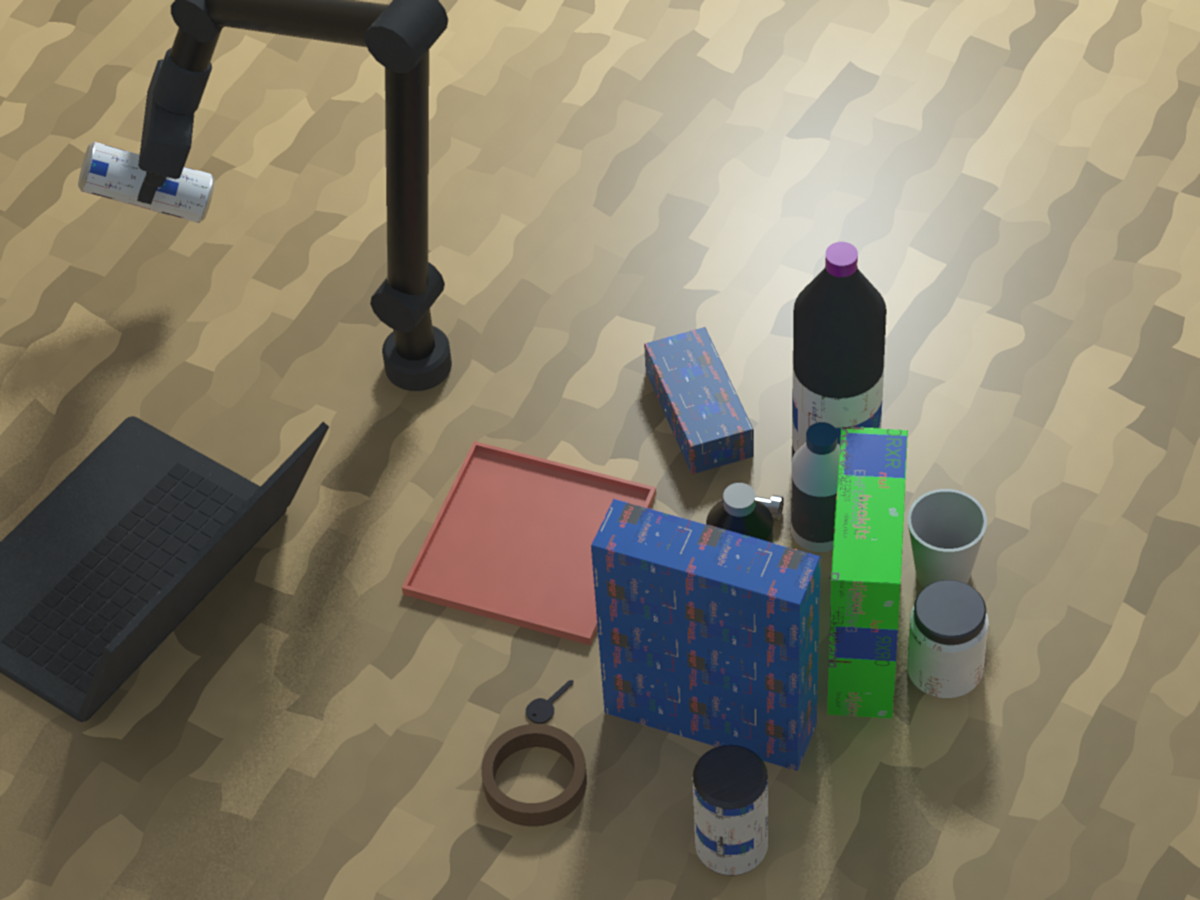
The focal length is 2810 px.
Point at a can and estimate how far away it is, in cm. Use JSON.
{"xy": [128, 179], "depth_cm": 290.4}
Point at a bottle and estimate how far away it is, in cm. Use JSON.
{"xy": [815, 488], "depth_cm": 267.9}
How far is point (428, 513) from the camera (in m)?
2.809
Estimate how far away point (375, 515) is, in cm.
281.0
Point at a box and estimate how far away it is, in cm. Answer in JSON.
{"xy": [866, 572], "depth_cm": 247.3}
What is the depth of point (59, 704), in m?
2.671
